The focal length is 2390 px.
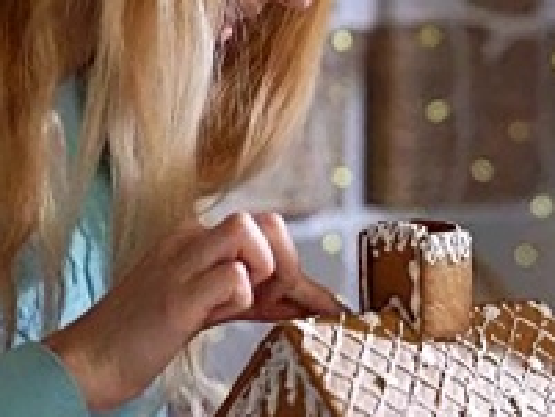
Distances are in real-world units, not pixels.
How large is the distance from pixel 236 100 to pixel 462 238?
41cm

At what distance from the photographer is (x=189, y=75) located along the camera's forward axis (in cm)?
162

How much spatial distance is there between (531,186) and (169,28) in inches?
73.0

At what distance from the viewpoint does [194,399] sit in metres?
1.77

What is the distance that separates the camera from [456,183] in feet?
10.6

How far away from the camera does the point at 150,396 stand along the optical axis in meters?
1.73

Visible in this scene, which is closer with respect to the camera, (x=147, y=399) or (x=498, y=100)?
(x=147, y=399)

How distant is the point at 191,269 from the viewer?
1412mm

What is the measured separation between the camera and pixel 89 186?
1.73m

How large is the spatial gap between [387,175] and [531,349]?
5.42 ft

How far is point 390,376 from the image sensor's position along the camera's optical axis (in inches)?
53.1

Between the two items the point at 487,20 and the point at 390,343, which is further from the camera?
the point at 487,20

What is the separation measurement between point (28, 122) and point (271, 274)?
21 cm

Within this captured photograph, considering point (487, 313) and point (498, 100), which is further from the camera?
point (498, 100)

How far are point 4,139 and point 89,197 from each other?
0.66 feet

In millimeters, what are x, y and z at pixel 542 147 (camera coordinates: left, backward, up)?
(-378, -3407, 87)

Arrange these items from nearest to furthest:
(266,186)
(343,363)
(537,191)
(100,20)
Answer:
(343,363), (100,20), (266,186), (537,191)

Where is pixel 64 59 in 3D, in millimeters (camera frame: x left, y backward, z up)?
(144, -1657, 102)

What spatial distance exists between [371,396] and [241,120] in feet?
1.63

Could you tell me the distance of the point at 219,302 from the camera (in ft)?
4.61

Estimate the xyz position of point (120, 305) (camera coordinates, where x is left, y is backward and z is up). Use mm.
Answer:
(93, -1439, -58)

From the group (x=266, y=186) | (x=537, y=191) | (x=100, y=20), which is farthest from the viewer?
(x=537, y=191)

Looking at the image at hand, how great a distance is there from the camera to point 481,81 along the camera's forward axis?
127 inches
